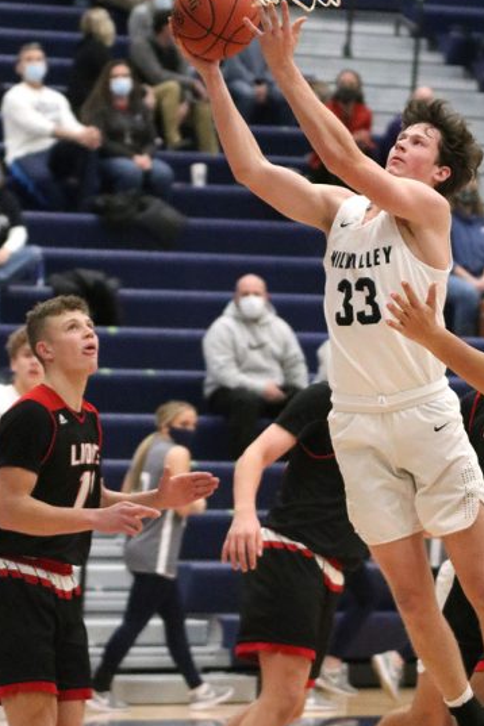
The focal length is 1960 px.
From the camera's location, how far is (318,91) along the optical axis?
15035 millimetres

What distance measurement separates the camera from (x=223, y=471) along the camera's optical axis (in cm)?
1238

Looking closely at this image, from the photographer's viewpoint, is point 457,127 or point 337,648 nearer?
point 457,127

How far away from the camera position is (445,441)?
575 centimetres

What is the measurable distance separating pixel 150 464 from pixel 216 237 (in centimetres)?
417

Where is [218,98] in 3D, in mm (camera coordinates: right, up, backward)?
(-69, 771, -5721)

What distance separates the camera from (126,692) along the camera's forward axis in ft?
36.2

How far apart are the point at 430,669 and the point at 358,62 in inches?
497

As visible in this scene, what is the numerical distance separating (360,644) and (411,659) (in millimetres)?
456

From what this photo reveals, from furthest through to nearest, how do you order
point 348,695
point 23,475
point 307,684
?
point 348,695 → point 307,684 → point 23,475

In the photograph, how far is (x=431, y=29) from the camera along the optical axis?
18.7m

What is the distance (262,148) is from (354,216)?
9.89m

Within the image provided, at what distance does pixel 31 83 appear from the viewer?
46.2 ft

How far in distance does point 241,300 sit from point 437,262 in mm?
6894

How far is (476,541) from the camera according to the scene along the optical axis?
5724mm

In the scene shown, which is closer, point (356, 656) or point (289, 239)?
point (356, 656)

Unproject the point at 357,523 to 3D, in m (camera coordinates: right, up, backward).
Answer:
(0.35, -0.48, -5.85)

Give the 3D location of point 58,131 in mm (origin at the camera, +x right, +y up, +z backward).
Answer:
(-1308, 1651, -14076)

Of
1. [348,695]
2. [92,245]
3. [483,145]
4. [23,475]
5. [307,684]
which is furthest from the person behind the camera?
[483,145]

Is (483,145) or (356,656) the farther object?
(483,145)

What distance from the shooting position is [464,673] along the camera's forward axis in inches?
226

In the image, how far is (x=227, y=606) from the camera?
1174cm

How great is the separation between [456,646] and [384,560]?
0.34m
